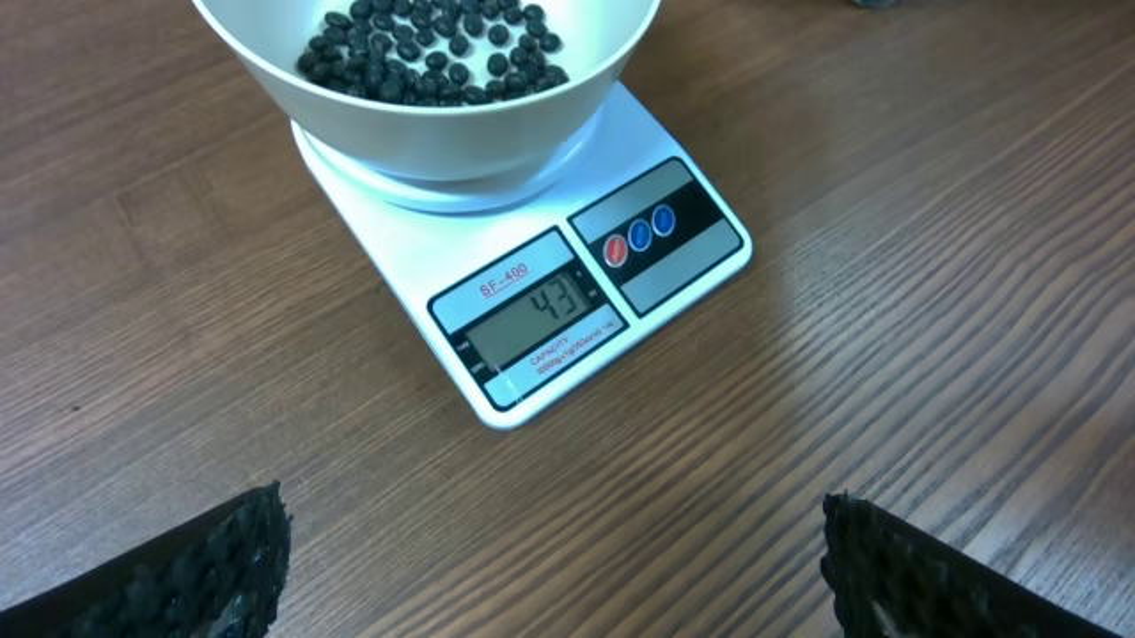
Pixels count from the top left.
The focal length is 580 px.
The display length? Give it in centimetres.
5.0 cm.
